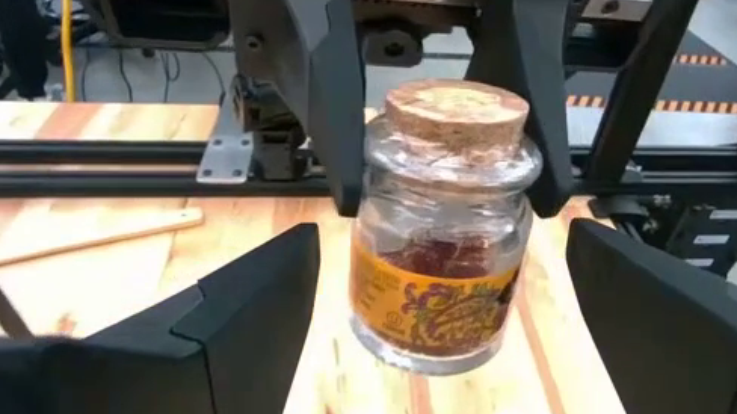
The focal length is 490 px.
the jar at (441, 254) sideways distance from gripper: Left by 0.002 m
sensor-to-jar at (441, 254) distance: 0.097 m
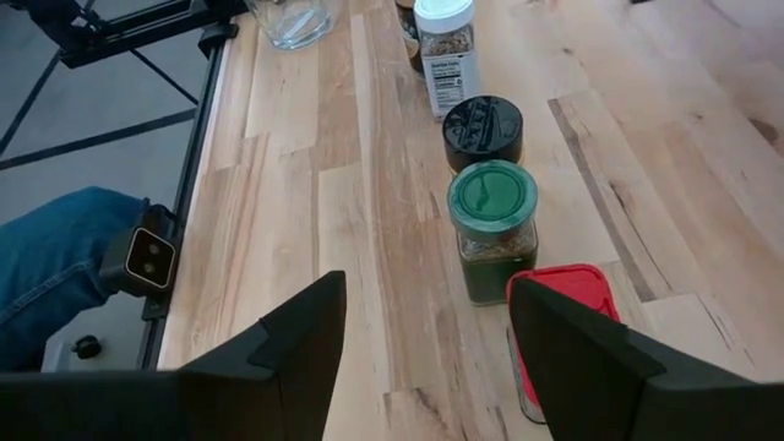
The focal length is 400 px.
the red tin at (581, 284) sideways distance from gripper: Right by 0.080 m
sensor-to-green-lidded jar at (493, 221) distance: 0.193 m
